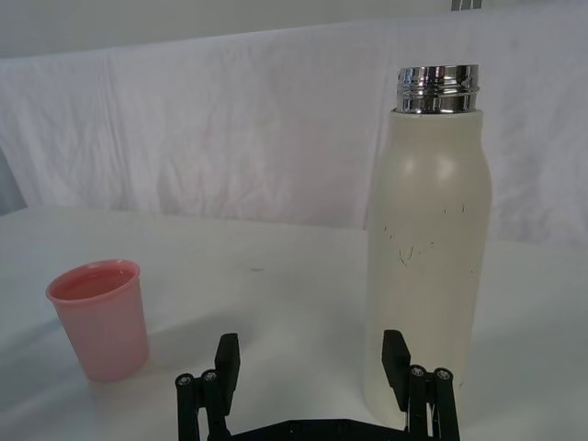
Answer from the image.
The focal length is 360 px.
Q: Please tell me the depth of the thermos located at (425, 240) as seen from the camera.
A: 19.7 centimetres
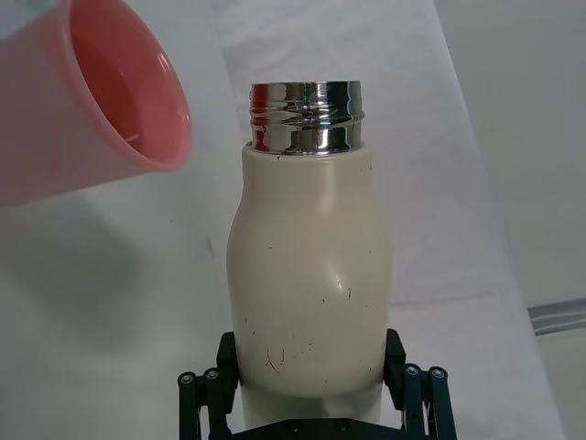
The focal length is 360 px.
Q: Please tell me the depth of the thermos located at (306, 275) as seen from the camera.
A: 12.2 centimetres
